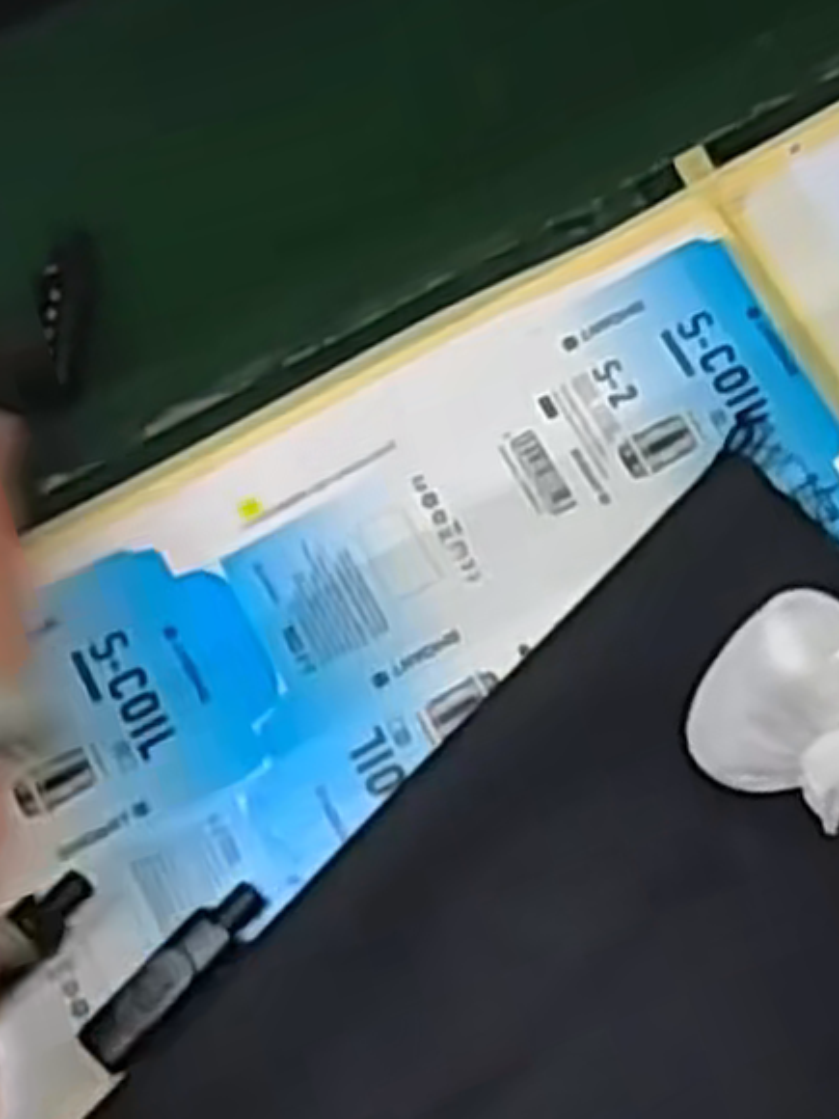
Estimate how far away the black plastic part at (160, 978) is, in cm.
39.8
